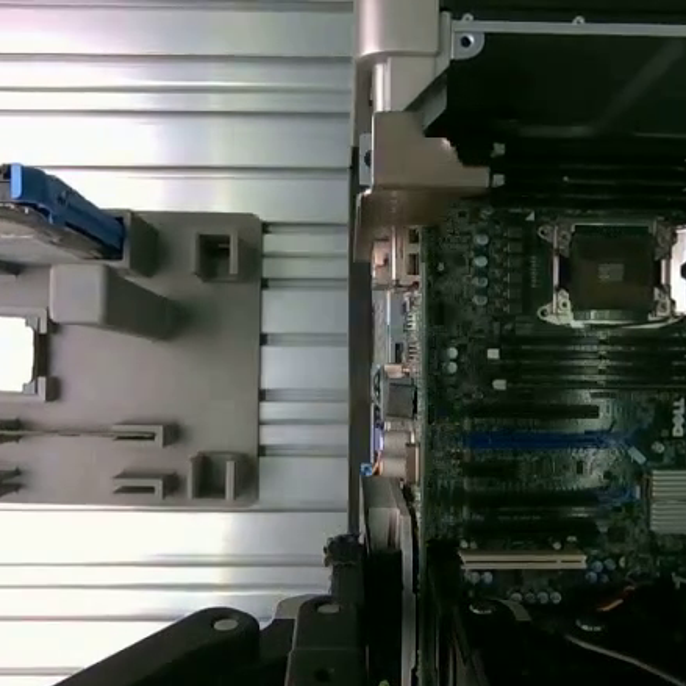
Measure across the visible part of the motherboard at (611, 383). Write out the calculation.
Actual size ≈ 25.7 cm
Endpoints: (611, 215), (613, 585)
Apparent size = √((613 − 611)² + (585 − 215)²) = 370 px
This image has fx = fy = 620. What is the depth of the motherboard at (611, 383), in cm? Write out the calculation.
Depth = focal length × actual size / apparent size = 620 × 25.7 / 370 = 43.1 cm
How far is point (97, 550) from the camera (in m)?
0.437
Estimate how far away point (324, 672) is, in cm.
8.7
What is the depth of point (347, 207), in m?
0.437
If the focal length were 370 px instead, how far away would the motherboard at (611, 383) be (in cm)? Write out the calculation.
Depth = focal length × actual size / apparent size = 370 × 25.7 / 370 = 25.7 cm
